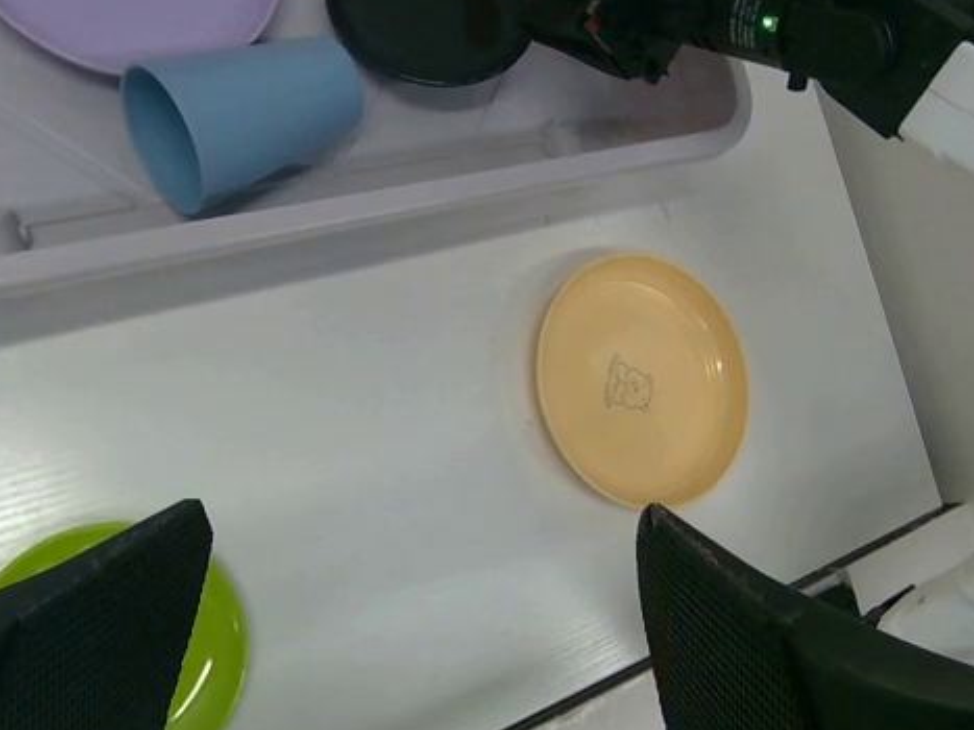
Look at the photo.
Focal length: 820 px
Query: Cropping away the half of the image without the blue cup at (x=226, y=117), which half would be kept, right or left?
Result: Left
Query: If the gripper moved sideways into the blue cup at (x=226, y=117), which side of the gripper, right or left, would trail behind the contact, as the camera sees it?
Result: Right
